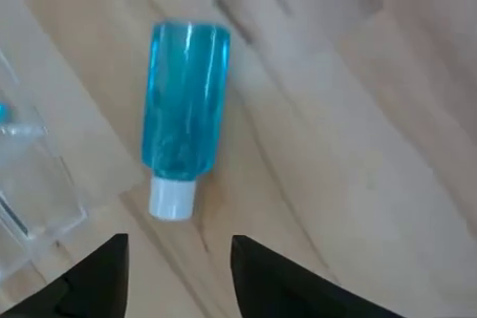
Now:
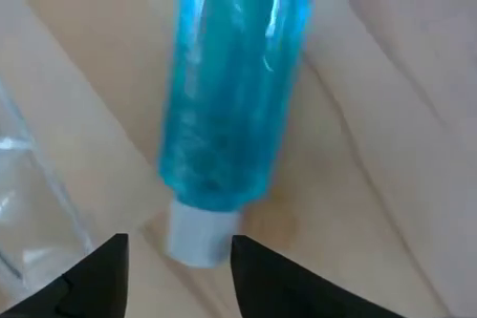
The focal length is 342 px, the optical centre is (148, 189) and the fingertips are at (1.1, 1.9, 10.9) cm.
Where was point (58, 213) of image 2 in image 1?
[61, 184]
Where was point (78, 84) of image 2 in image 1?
[82, 92]
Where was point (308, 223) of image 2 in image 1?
[233, 196]
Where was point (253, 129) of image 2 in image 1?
[201, 126]
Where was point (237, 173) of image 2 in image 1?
[194, 156]
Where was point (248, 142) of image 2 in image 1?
[198, 135]
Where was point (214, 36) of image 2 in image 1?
[174, 58]
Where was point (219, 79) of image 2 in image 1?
[179, 90]
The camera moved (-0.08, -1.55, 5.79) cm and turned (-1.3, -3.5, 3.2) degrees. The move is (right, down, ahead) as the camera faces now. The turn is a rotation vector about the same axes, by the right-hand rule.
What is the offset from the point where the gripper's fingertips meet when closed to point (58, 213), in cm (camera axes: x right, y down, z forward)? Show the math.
Match in image 1: (61, 184)
Lens distortion: small
With the camera's turn undone = (61, 184) rotated by (1.3, 3.5, -3.2) degrees = (83, 181)
Shift in y = 181 - 213 = -32 px
Pixels from centre = 181 - 189 = -8 px
Depth = (focal length * move down - pixels from centre * move ahead) / shift = (342 * (-1.55) - (-8) * 5.79) / (-32) = (-530.1 - (-46.32)) / (-32) = -483.78 / (-32) = 15.1 cm
Right of the camera = (x - centre x) * depth / focal length = (58 - 148) * 15.1 / 342 = -4.0 cm
Down from the camera = (y - centre y) * depth / focal length = (213 - 189) * 15.1 / 342 = 1.1 cm
Offset = (right, down, depth) - fingertips = (-4.0, 1.1, 15.1) - (1.1, 1.9, 10.9) = (-5.1, -0.8, 4.2) cm
If I closed now, would that point be between the fingertips? no
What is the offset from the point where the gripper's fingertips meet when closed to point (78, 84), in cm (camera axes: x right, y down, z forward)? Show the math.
Match in image 1: (82, 92)
Lens distortion: small
With the camera's turn undone = (82, 92) rotated by (1.3, 3.5, -3.2) degrees = (98, 88)
Shift in x = 98 - 78 = 20 px
Pixels from centre = 98 - 148 = -50 px
Depth = (focal length * move right - pixels from centre * move ahead) / shift = (342 * (-0.08) - (-50) * 5.79) / 20 = (-27.36 - (-289.5)) / 20 = 262.14 / 20 = 13.1 cm
Right of the camera = (x - centre x) * depth / focal length = (78 - 148) * 13.1 / 342 = -2.7 cm
Down from the camera = (y - centre y) * depth / focal length = (84 - 189) * 13.1 / 342 = -4.0 cm
Offset = (right, down, depth) - fingertips = (-2.7, -4.0, 13.1) - (1.1, 1.9, 10.9) = (-3.8, -5.9, 2.2) cm
If I closed now, would that point be between the fingertips? no
